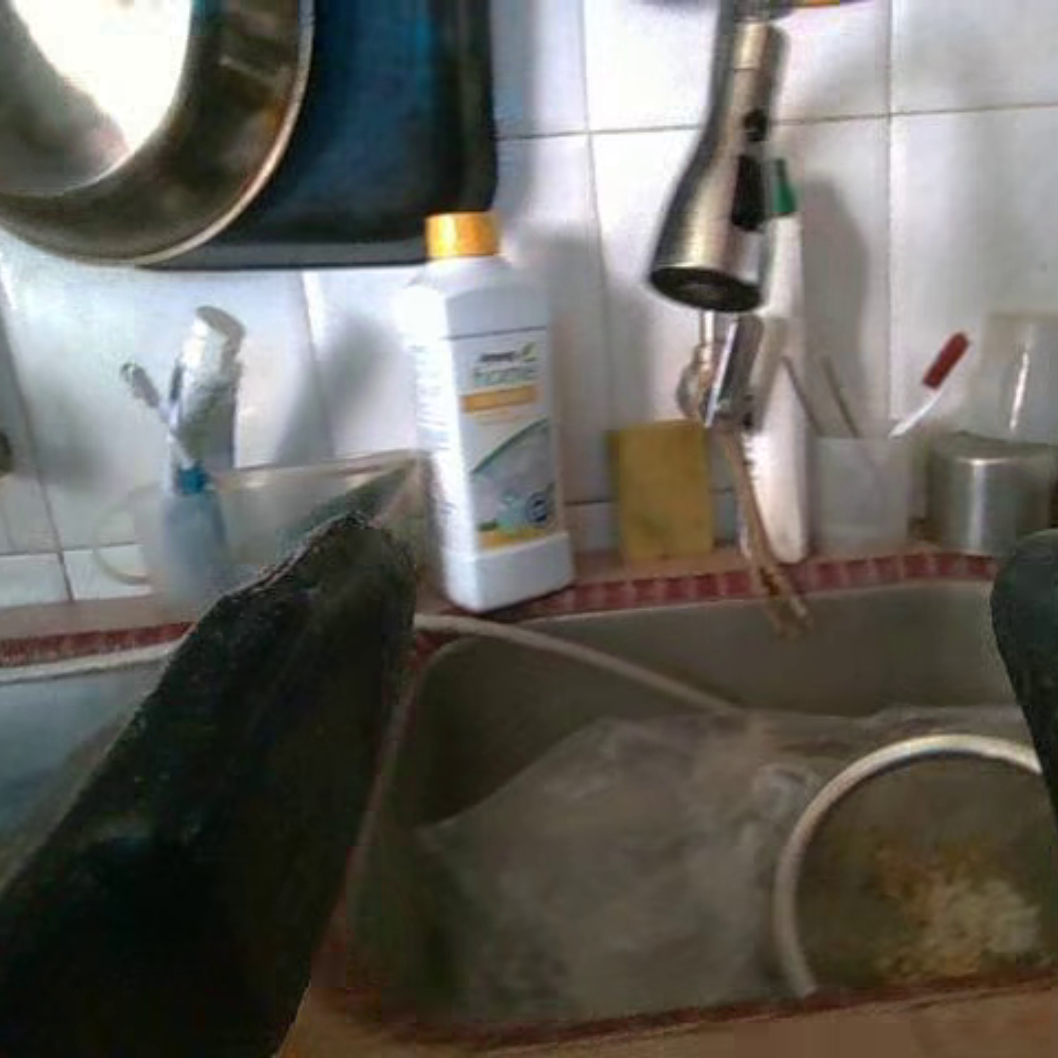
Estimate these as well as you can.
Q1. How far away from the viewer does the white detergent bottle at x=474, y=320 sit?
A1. Around 49.1cm

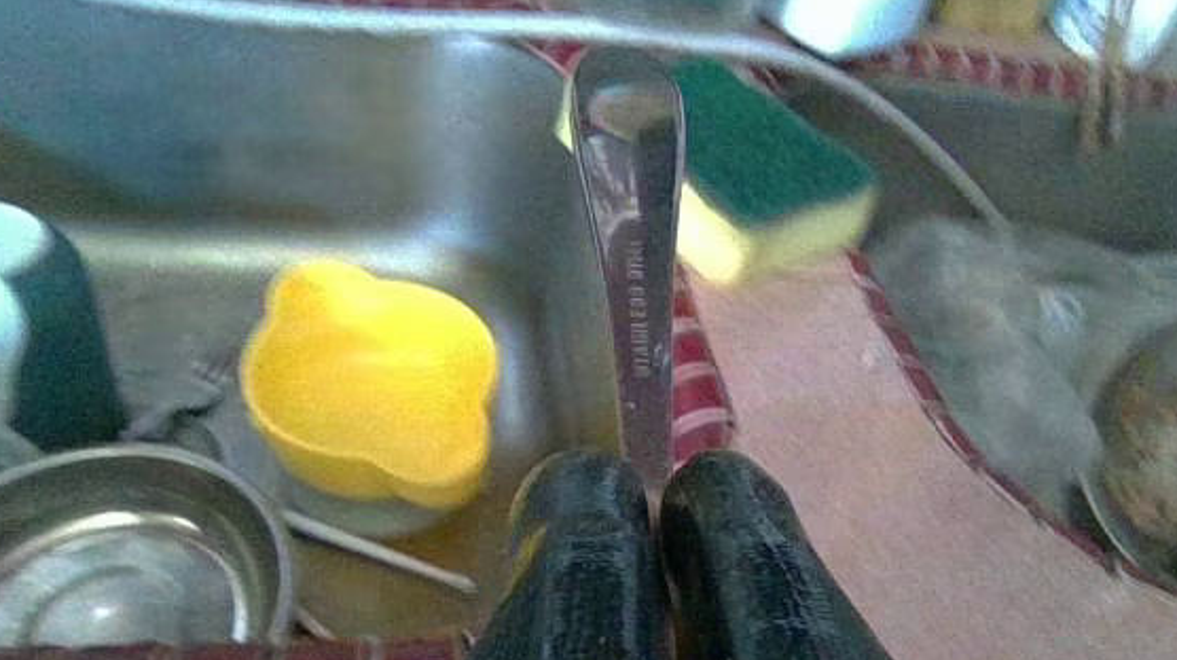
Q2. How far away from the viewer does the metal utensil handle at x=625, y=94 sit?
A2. Around 13.8cm

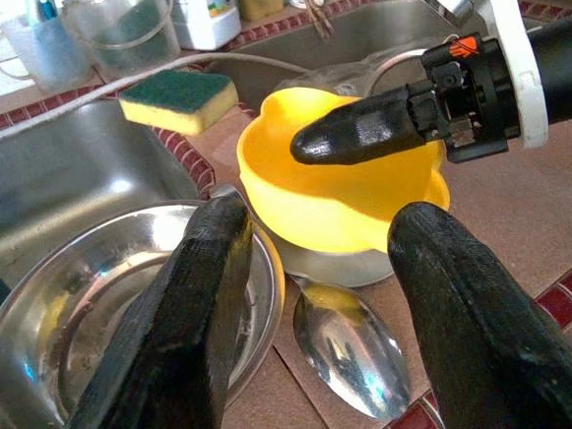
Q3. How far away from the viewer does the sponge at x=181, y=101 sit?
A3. Around 37.2cm

